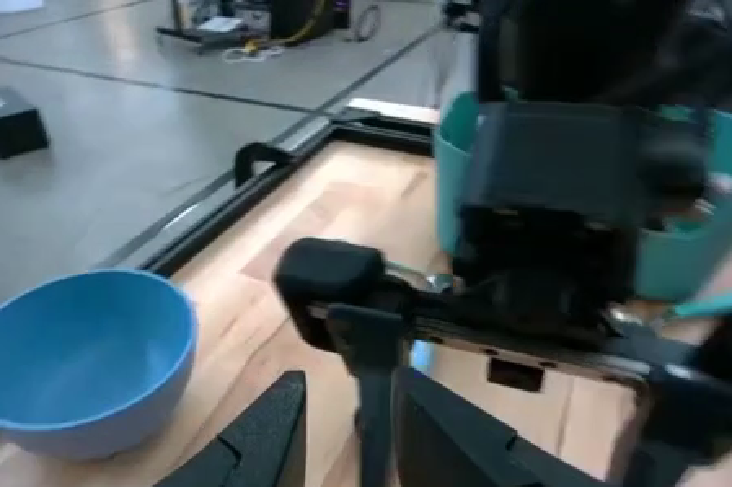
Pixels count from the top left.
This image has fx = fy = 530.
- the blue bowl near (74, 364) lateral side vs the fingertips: left
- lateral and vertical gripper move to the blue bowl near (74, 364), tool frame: 0.183 meters to the left, 0.127 meters down
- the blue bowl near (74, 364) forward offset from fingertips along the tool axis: 0.261 meters
